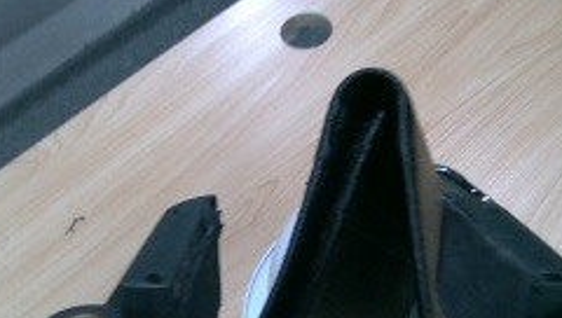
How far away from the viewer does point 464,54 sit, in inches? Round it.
18 in
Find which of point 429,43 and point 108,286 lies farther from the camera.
Point 429,43
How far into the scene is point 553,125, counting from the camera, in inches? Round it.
16 in
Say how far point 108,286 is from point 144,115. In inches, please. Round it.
6 in
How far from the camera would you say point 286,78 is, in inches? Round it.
18 in
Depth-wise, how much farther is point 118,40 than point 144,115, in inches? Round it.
36 in
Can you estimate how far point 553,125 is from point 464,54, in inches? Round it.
4 in
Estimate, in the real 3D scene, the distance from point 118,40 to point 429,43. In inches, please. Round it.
43 in
